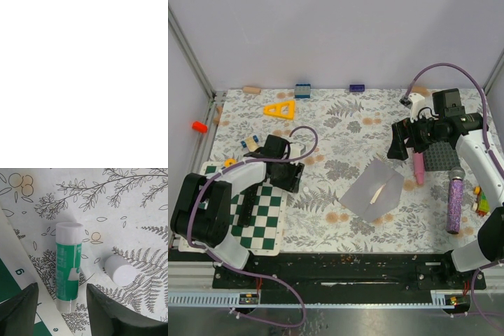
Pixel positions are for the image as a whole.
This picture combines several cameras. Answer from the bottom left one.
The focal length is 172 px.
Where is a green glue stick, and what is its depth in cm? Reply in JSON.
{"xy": [69, 264], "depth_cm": 12.7}
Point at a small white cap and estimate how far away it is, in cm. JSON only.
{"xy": [120, 269], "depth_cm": 13.2}
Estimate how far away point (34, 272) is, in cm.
14.6
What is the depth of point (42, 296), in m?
0.156
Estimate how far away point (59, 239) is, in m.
0.122
